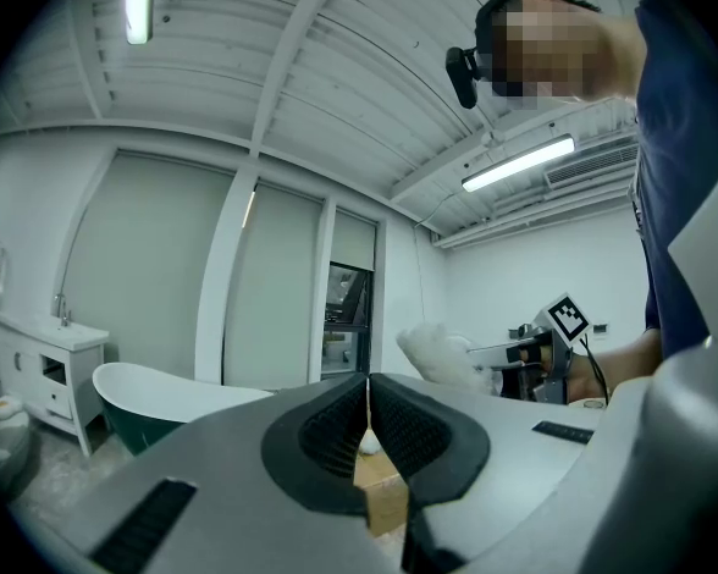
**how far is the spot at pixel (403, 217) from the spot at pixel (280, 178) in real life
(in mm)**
About 1782 millimetres.

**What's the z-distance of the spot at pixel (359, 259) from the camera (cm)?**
About 233.6 centimetres.

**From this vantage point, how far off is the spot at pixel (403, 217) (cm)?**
About 264.9 centimetres.

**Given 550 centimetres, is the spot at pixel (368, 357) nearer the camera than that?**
Yes.

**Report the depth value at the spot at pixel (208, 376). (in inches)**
About 45.8 inches.

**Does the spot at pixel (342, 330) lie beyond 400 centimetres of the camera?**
No.

